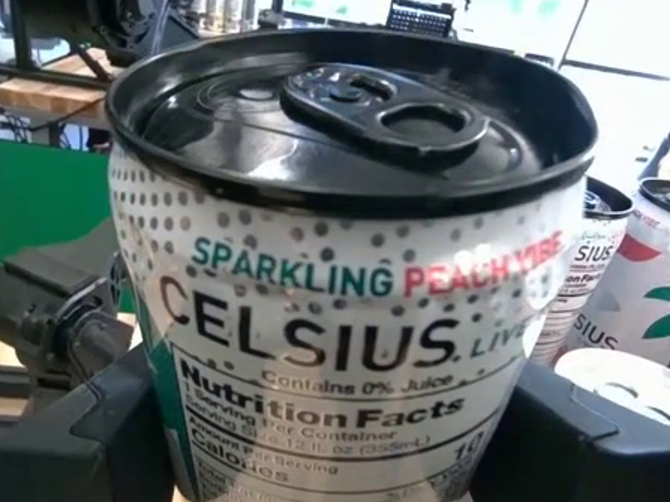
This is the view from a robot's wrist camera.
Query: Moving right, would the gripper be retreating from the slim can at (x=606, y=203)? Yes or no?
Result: no
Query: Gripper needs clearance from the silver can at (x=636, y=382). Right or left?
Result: left
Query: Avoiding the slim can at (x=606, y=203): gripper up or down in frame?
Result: down
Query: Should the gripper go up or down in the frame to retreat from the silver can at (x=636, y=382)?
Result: up
